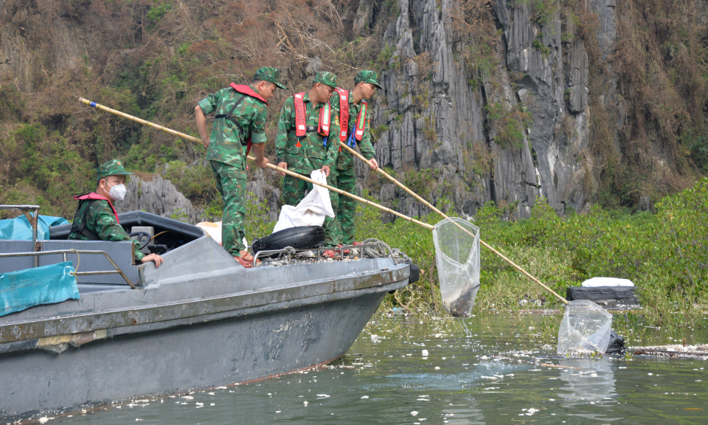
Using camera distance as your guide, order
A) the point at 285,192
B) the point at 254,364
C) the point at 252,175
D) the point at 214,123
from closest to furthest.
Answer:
the point at 254,364
the point at 214,123
the point at 285,192
the point at 252,175

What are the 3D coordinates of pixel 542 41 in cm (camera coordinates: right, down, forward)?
(802, -727, 5581)

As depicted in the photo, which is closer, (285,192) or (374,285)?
(374,285)

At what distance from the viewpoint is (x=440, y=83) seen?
50.9 metres

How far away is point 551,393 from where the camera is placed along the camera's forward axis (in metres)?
9.30

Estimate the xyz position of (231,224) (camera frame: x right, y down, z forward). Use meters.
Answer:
(-1.06, 0.11, 11.39)

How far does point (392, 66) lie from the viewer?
52562 mm

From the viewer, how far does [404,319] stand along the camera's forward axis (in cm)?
1931

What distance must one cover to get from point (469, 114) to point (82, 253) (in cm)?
4553

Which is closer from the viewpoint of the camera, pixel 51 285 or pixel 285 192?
pixel 51 285

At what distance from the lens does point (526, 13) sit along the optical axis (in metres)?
54.9

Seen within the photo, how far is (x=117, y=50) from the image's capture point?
63469 mm

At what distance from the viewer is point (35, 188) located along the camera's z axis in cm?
5103

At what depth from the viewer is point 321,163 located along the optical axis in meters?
14.4

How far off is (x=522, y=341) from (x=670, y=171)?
47.6 m

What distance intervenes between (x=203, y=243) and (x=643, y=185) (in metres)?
51.5

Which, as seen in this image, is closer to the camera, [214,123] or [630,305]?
[214,123]

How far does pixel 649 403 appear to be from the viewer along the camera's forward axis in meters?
8.66

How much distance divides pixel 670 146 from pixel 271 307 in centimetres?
5444

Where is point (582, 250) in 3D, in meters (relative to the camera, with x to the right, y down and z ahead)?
(4.47, 0.74, 25.66)

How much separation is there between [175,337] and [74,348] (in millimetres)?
1066

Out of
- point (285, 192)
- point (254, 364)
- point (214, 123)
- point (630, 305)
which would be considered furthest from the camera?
point (630, 305)

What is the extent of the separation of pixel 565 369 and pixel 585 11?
49.5 metres
